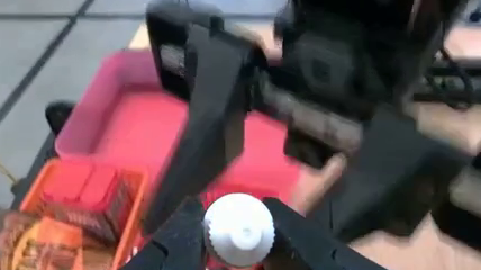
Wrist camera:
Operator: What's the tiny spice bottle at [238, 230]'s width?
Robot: around 1.7 cm
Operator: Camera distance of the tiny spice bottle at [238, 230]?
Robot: around 8.1 cm
